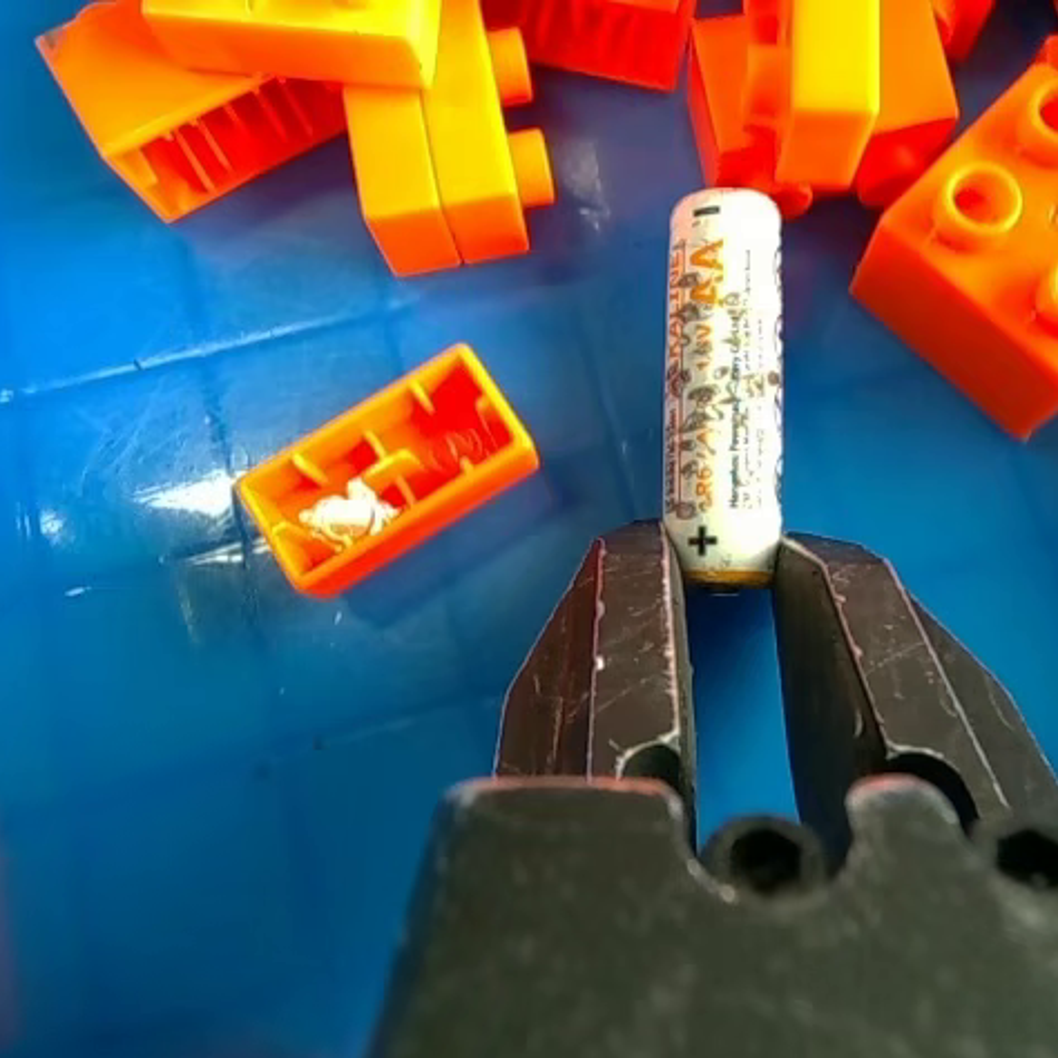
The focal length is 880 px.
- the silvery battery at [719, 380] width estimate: 14 mm
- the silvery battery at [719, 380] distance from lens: 108 mm
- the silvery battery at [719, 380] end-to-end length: 51 mm
